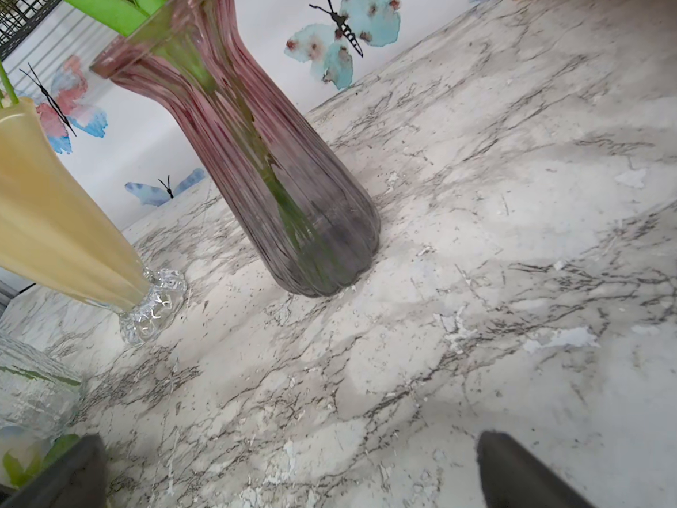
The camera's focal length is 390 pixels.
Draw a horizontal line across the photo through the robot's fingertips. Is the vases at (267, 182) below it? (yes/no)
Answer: No.
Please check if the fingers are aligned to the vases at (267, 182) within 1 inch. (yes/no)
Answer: Yes.
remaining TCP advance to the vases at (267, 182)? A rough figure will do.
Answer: 7 inches.
